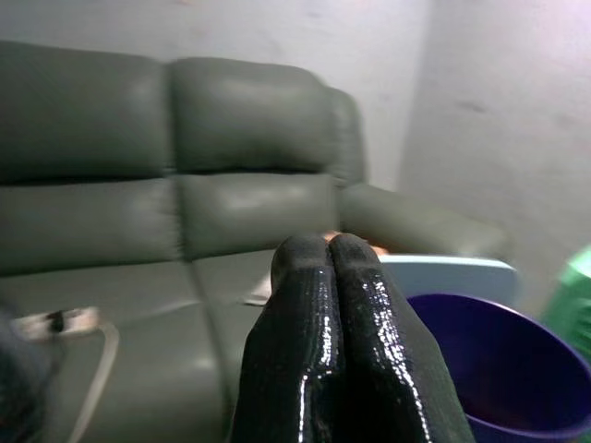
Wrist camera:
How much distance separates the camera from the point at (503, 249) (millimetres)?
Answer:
I'd say 924 mm.
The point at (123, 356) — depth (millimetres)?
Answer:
Close to 693 mm.
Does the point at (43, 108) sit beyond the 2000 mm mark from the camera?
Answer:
No
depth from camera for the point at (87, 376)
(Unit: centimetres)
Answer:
It's 64.5 cm away.
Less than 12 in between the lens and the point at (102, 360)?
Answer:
No
